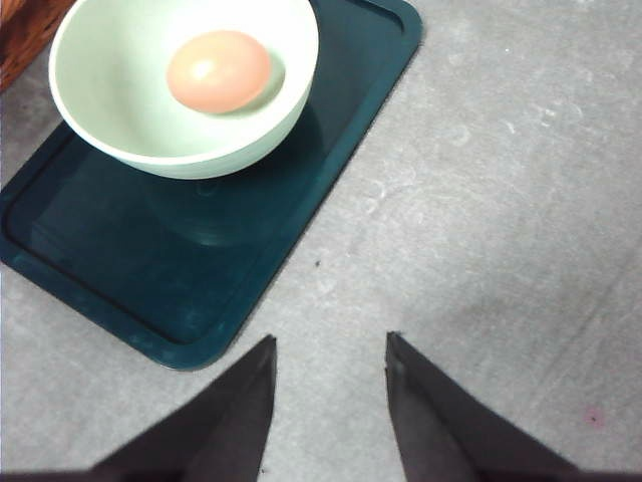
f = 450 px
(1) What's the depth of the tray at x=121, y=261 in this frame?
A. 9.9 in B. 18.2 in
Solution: A
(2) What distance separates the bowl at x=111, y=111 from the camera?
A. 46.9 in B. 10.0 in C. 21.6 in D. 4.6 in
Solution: B
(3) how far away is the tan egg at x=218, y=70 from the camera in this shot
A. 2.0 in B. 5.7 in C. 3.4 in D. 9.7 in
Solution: D
